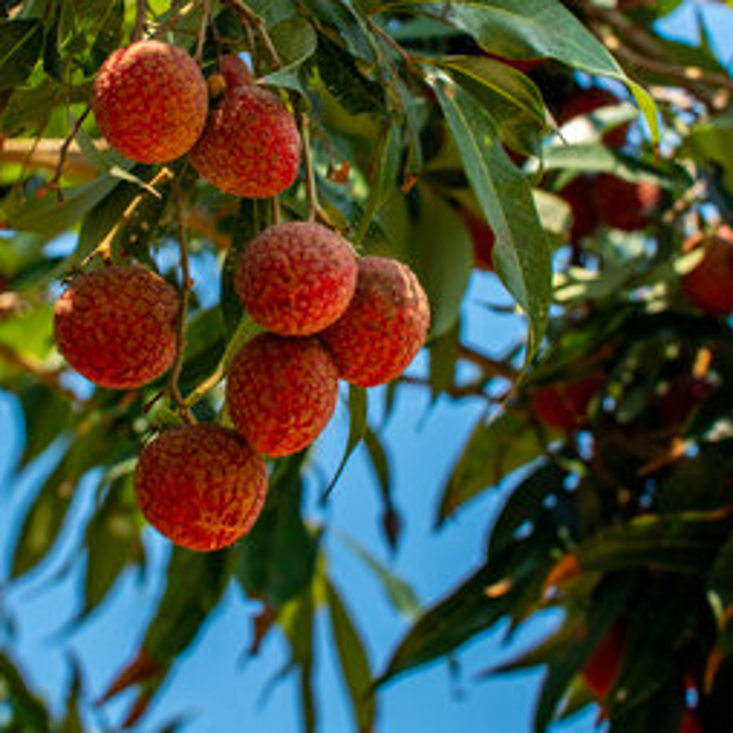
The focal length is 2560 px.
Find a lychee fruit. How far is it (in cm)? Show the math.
Position in the image: (200, 486)
Edge pixels: (137, 460), (258, 512)
Size in pixels = √((258 - 137)² + (512 - 460)²) = 132 px
True size ≈ 3.3 cm
Depth = focal length × true size / size in pixels = 2560 × 3.3 / 132 = 64.0 cm
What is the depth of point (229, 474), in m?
0.64
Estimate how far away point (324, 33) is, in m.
0.68
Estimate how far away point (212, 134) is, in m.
0.64
